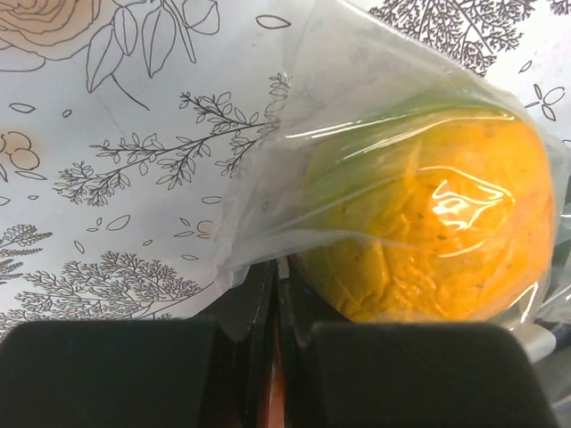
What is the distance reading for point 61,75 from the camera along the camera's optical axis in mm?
91

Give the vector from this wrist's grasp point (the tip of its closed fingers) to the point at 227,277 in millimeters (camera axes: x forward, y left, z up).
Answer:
(11, 22, -10)

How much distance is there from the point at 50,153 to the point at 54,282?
66 millimetres

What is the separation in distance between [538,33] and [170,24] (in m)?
0.105

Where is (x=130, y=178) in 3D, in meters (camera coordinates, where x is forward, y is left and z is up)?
(0.117, 0.049, 0.013)

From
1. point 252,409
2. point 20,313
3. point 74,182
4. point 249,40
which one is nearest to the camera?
point 252,409

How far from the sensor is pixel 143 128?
0.344ft

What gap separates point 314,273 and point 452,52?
7.8 centimetres

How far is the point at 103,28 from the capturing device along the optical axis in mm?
85

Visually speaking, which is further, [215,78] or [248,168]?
[248,168]

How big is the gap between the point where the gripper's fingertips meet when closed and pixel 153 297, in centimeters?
6.2

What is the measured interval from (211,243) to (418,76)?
0.316 feet

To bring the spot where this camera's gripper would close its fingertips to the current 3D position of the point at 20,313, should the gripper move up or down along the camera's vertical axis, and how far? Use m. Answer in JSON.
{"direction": "down", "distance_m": 0.026}

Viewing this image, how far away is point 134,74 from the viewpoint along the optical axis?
3.70 inches

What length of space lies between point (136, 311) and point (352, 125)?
132 millimetres

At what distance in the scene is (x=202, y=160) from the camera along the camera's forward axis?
0.380ft

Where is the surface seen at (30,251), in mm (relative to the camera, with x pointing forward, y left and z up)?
(132, 95, -13)

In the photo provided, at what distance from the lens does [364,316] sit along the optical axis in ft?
0.336

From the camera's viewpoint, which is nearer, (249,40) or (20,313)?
(249,40)

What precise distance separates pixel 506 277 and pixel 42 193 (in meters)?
0.147

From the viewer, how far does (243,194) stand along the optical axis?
12.7cm

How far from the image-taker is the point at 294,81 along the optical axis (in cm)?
10.2

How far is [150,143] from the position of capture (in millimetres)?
109

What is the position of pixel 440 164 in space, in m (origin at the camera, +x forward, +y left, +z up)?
(0.092, -0.043, 0.014)

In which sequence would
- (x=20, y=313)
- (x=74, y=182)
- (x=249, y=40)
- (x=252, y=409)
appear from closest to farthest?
1. (x=252, y=409)
2. (x=249, y=40)
3. (x=74, y=182)
4. (x=20, y=313)

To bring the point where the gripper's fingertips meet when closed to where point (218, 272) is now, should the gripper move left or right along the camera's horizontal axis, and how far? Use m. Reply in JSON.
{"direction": "left", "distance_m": 0.026}

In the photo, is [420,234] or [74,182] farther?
[74,182]
